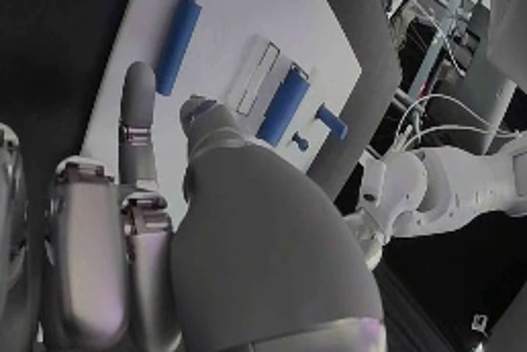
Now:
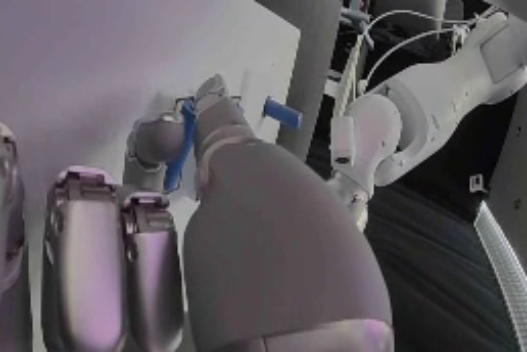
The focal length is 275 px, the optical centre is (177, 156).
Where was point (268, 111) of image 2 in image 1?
[321, 115]
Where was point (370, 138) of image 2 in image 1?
[397, 186]
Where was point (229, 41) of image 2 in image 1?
[311, 34]
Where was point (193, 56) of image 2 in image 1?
[285, 24]
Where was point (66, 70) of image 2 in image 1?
out of view
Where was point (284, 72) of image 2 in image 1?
[341, 96]
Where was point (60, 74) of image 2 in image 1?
out of view
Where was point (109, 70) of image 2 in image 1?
out of view
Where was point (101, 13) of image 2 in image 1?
out of view
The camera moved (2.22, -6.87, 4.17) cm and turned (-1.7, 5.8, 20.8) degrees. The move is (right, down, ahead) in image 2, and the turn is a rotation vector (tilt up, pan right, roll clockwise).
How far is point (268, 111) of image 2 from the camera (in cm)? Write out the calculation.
Match in image 1: (321, 115)
Lens distortion: too large to triangulate
Depth ≈ 28.4 cm
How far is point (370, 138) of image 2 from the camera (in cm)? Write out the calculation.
Match in image 1: (397, 186)
Lens distortion: too large to triangulate
Depth ≈ 32.7 cm
